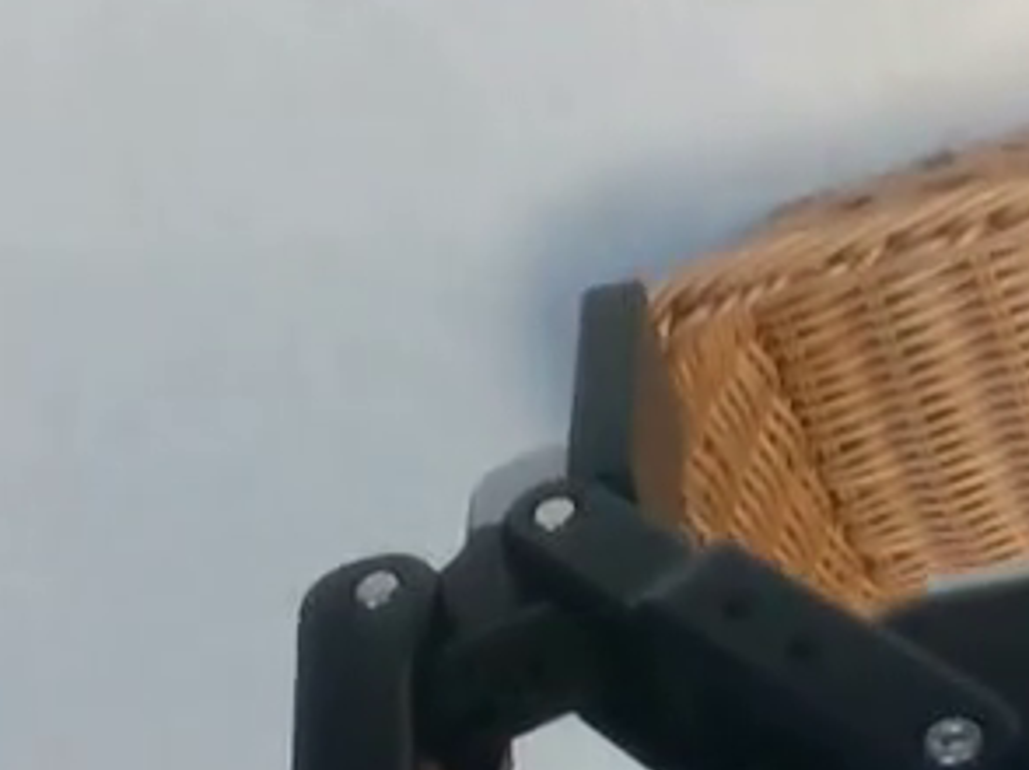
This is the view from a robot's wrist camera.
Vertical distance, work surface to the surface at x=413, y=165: 0.0 in
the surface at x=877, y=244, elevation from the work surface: 2.6 in
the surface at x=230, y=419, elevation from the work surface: 0.0 in
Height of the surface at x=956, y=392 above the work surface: 0.7 in
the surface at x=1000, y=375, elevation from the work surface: 0.6 in
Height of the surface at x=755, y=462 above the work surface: 1.4 in
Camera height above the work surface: 19.2 in
